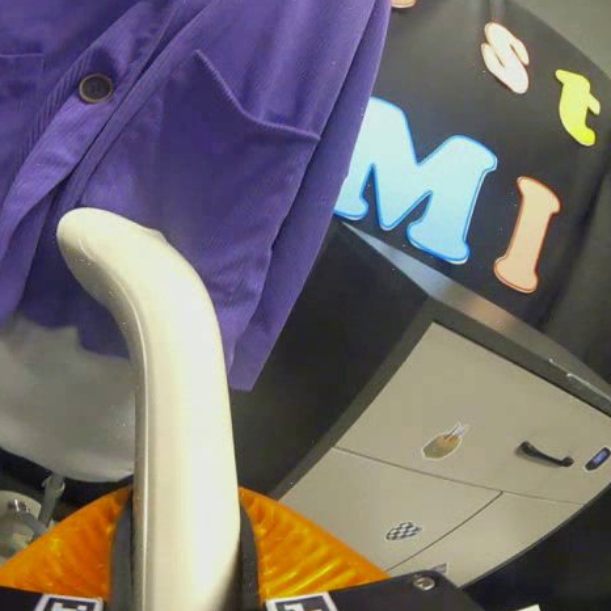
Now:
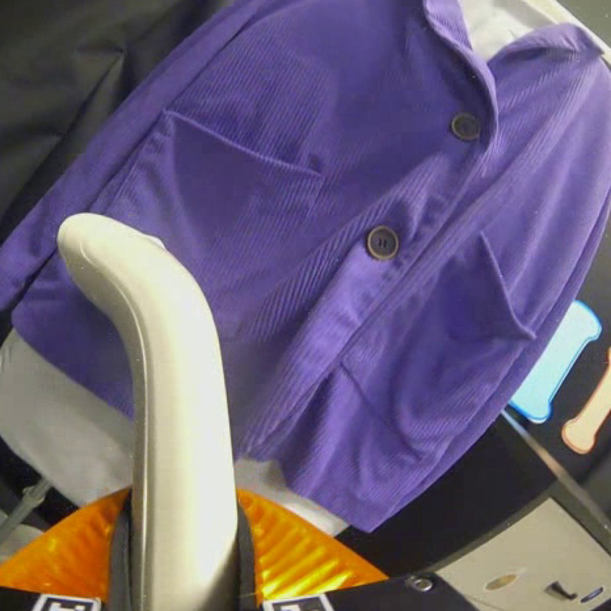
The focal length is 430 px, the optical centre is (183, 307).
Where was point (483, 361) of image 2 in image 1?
[252, 173]
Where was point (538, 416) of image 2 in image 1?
[455, 256]
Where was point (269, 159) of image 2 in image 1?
out of view
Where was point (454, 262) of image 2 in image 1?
[174, 84]
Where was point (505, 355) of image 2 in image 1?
[282, 163]
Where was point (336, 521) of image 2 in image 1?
hidden
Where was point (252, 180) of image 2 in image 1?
out of view
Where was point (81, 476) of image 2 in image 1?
out of view
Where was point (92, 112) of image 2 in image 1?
out of view
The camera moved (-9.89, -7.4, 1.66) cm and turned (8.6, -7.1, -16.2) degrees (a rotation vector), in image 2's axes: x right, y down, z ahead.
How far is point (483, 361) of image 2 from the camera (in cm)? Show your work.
Same point in image 1: (252, 173)
Lens distortion: too large to triangulate
Depth by eye ~ 21.7 cm
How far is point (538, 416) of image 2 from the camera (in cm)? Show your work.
Same point in image 1: (455, 256)
Lens distortion: too large to triangulate
Depth by eye ~ 62.8 cm
